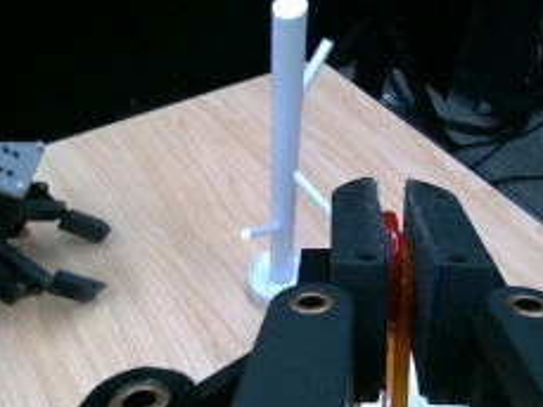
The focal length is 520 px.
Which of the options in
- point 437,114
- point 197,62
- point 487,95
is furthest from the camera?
point 487,95

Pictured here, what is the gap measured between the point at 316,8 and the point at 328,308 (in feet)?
5.31

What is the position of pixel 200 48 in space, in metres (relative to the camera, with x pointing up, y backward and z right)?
(0.412, -1.408, -0.182)

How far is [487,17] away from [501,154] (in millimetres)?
437

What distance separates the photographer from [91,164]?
58.7 centimetres

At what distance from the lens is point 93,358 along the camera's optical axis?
424 mm

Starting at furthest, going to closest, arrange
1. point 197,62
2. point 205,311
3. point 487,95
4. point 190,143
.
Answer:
1. point 487,95
2. point 197,62
3. point 190,143
4. point 205,311

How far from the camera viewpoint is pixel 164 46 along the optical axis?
4.429 feet

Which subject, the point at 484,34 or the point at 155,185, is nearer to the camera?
the point at 155,185

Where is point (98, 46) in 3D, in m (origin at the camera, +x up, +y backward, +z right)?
(0.365, -1.262, -0.393)

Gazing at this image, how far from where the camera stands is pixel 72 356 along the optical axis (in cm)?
42.6

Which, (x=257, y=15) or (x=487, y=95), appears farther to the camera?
(x=487, y=95)

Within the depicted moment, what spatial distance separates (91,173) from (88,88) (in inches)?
31.79

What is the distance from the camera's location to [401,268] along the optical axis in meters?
0.09

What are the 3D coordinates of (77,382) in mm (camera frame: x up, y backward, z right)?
(-135, -411, -144)

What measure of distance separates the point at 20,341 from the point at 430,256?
433mm

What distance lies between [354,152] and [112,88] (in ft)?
3.00

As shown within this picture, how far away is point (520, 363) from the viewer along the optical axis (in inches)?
2.25

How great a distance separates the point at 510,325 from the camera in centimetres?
6.3

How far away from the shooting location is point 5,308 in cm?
46.0

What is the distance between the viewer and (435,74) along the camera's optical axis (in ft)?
5.74

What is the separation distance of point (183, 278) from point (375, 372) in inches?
16.11
